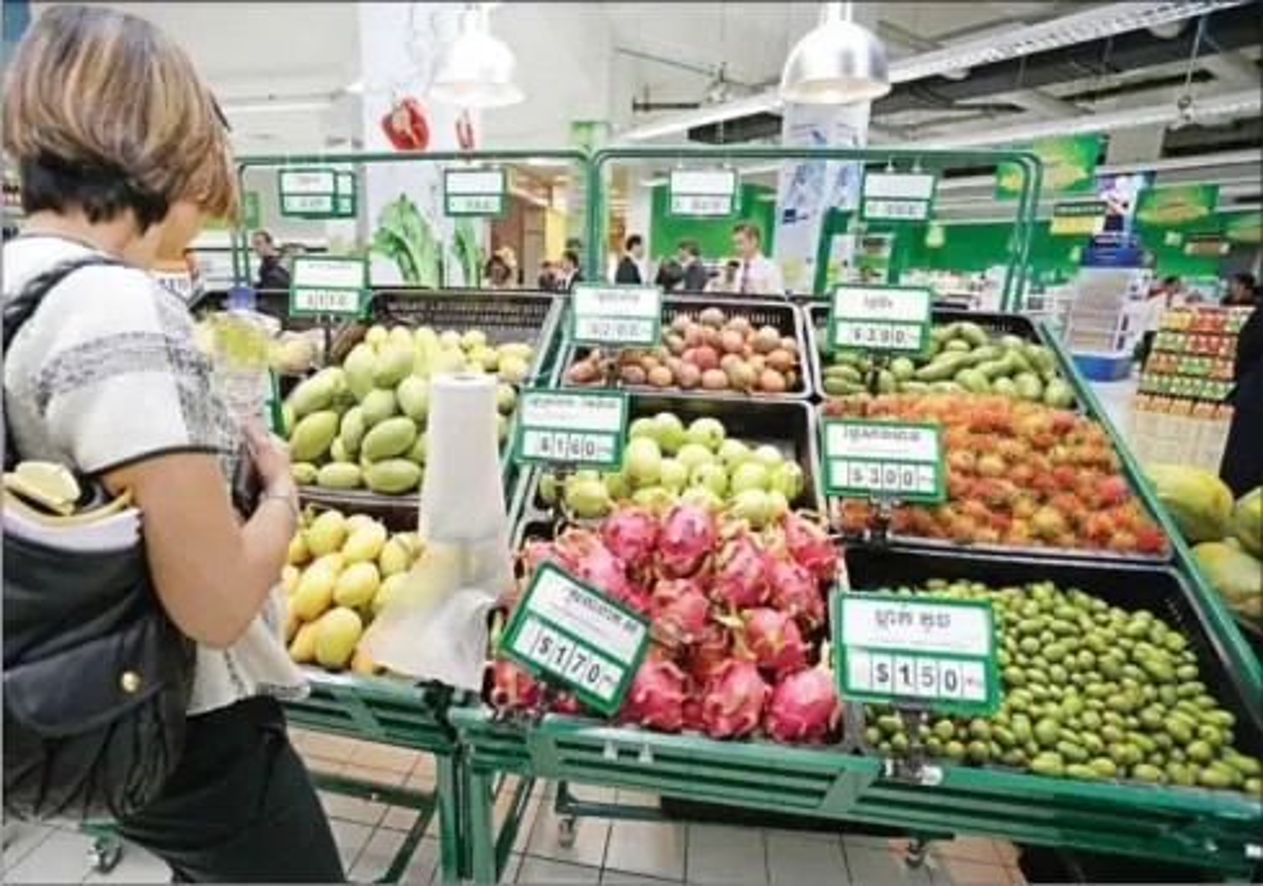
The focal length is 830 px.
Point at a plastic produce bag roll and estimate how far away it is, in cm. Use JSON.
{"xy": [453, 546], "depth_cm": 116.0}
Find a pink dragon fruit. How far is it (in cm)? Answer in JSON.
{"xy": [801, 706], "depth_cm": 108.3}
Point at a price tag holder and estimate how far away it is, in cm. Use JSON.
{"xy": [915, 652], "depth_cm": 100.1}
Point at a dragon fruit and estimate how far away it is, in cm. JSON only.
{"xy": [734, 701], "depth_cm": 107.9}
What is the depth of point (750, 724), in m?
1.076
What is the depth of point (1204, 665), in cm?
115.1
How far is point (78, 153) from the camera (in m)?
0.783
